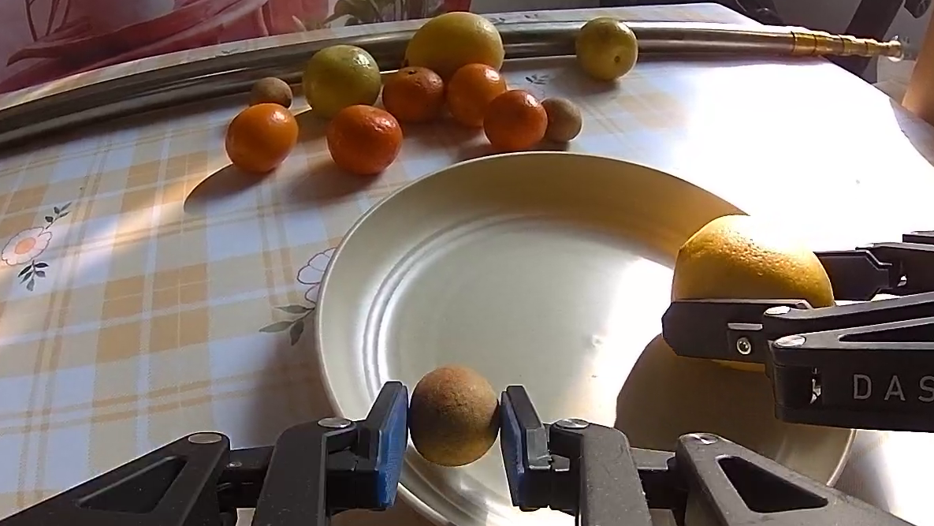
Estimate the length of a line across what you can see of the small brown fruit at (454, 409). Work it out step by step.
Real size ~ 2.6 cm
Edges: (454, 364), (454, 467)
Apparent size = 467 - 364 = 103 px
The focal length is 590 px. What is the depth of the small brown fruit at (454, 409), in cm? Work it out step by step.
Depth = focal length * real size / apparent size = 590 * 2.6 / 103 = 14.9 cm
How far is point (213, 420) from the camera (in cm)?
18.7
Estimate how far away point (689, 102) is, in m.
0.398
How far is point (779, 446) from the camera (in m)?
0.165
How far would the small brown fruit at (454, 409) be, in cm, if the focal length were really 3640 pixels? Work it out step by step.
Depth = focal length * real size / apparent size = 3640 * 2.6 / 103 = 91.9 cm
